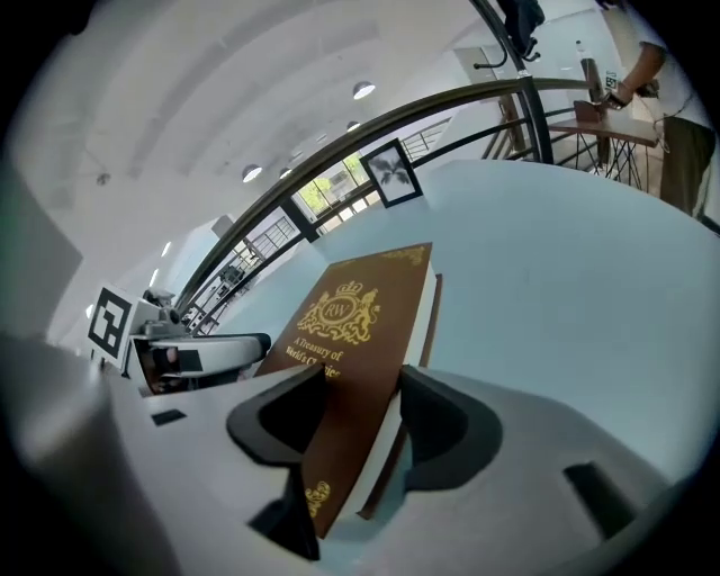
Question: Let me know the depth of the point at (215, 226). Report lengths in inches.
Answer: Maybe 171.5 in.

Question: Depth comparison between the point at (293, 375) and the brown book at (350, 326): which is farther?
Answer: The brown book at (350, 326).

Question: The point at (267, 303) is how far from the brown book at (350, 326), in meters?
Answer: Around 0.433 m, point to point.

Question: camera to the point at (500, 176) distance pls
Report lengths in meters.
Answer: 0.276 m, roughly.

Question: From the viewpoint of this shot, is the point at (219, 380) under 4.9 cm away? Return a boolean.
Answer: False

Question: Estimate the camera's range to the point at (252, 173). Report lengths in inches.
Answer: Maybe 122.0 in.

